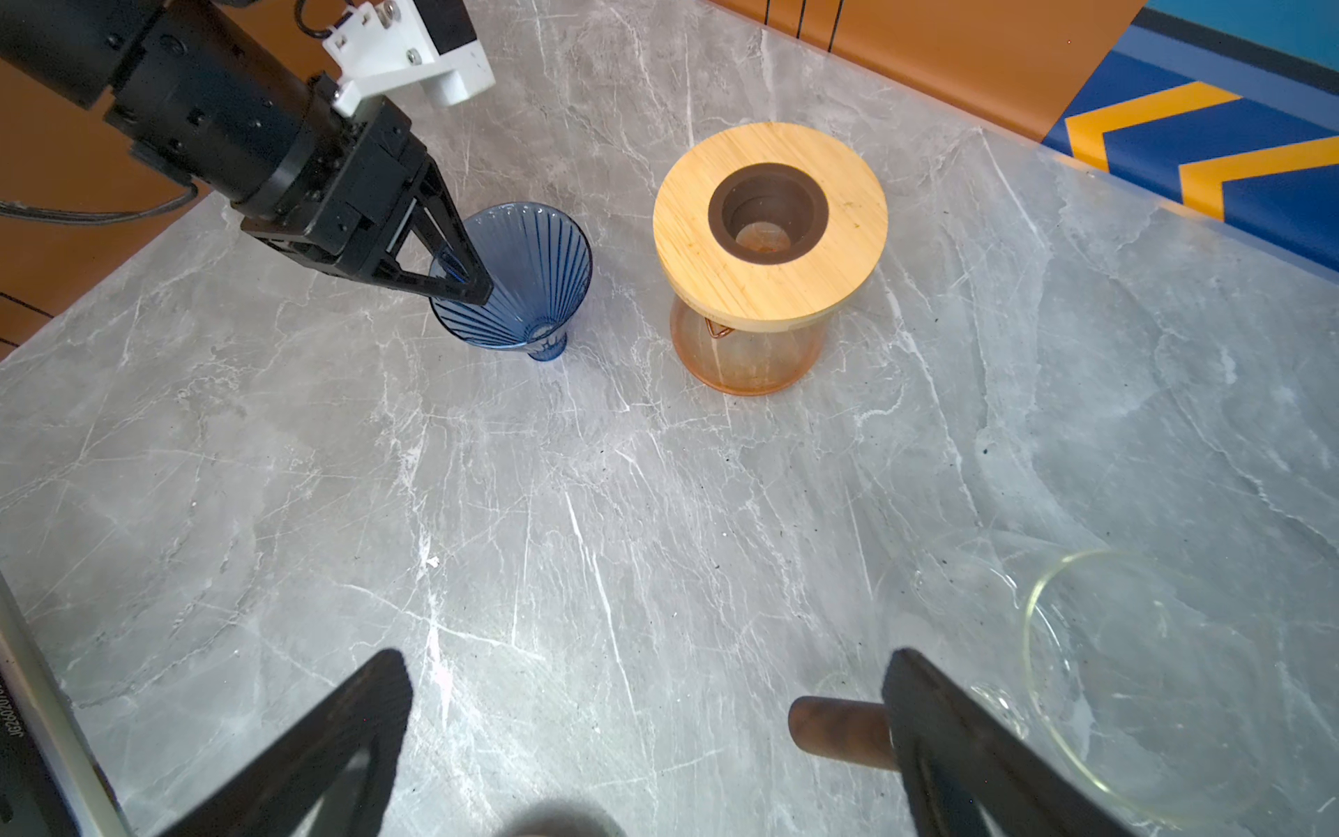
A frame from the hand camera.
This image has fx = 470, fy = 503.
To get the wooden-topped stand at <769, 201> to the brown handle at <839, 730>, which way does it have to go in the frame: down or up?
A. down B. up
A

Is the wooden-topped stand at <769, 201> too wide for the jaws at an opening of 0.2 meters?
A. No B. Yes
A

